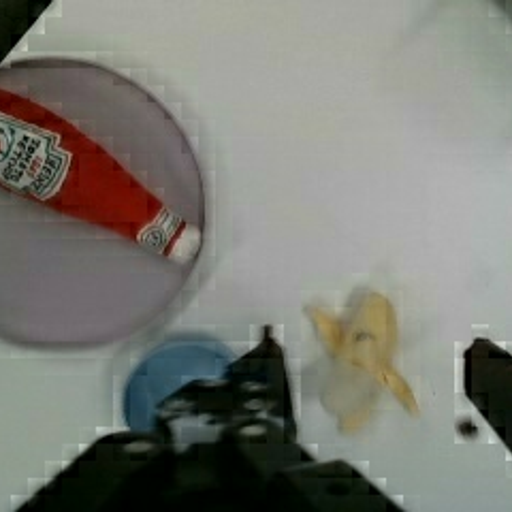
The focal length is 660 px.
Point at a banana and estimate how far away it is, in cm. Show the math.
Pixel: (353, 368)
Endpoints: (345, 302), (372, 416)
Span in pixels = sqrt((372 - 345)^2 + (416 - 302)^2) = 117 px
Physical span: about 10.1 cm
Distance from the camera = focal length * physical span / span in pixels = 660 * 10.1 / 117 = 57.0 cm
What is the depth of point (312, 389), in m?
0.568
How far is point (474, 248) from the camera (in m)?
0.577
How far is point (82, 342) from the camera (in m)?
0.551
